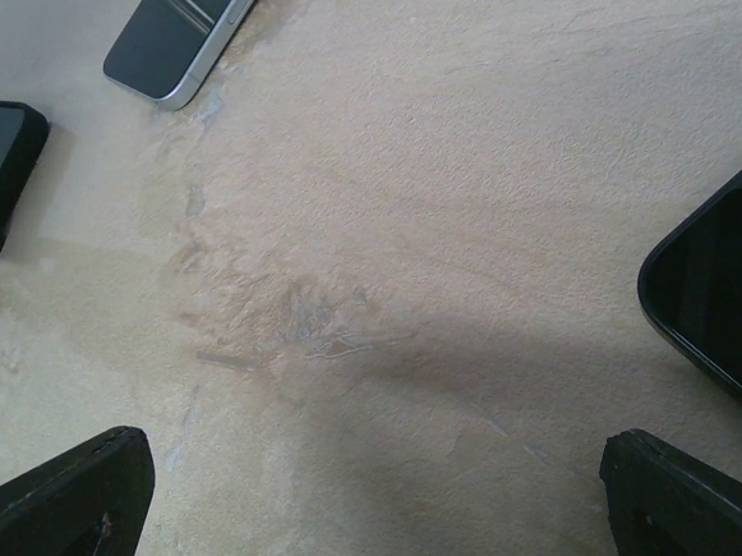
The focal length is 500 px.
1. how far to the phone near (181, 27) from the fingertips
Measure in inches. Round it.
8 in
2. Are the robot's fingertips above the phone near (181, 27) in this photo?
no
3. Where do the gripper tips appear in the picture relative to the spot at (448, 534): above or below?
above
